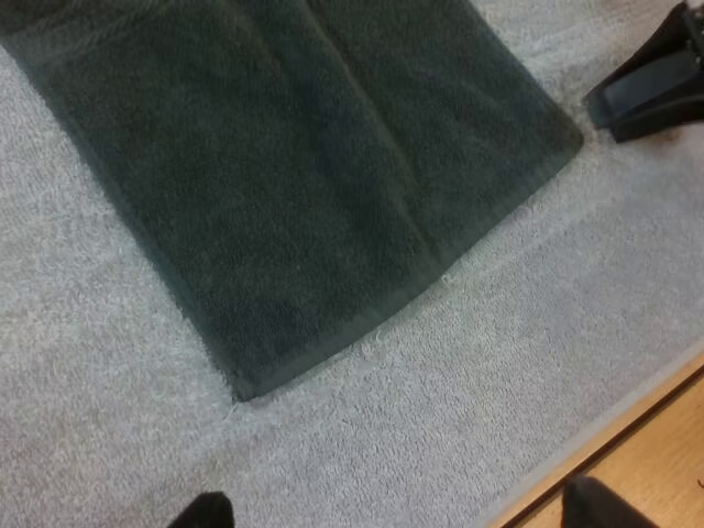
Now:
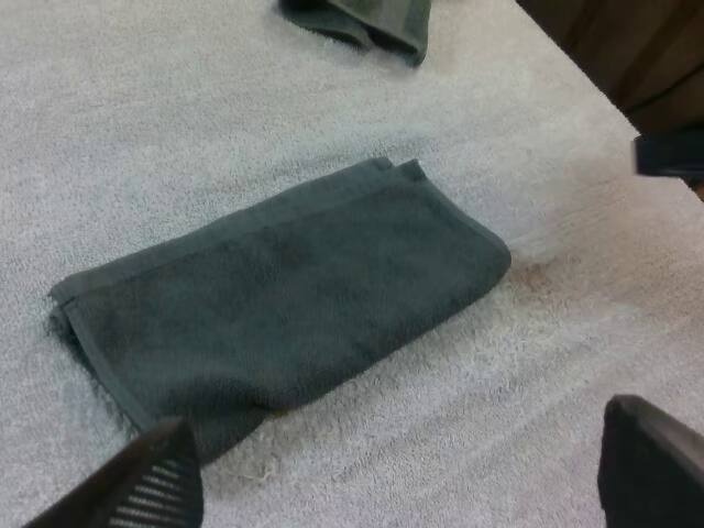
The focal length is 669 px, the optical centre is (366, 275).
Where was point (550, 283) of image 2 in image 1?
[585, 92]
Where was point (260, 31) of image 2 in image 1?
out of view
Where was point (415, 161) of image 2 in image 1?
out of view
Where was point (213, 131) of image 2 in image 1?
out of view
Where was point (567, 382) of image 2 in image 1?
[587, 208]
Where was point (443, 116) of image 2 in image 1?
out of view
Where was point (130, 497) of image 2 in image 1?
on the gripper
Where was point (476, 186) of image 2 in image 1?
out of view
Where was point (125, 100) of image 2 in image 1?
out of view
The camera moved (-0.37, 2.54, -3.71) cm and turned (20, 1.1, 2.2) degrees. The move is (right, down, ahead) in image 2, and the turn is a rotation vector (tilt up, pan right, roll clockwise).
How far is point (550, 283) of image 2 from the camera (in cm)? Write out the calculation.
Match in image 1: (585, 92)
Lens distortion: small
With the camera's turn undone = (585, 92) rotated by (-20, -1.1, -2.2) degrees = (561, 323)
Parallax in y = 323 − 283 = 40 px
Pixels from centre = 323 − 275 = 48 px
Depth = (focal length × move down − pixels from centre × move ahead) ÷ parallax = (669 × 2.54 − 48 × (-3.71)) ÷ 40 = (1699.26 − (-178.08)) ÷ 40 = 1877.34 ÷ 40 = 46.9 cm
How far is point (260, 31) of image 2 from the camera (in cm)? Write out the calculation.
Match in image 1: out of view, so can't triangulate
Depth by eye ≈ 51.0 cm
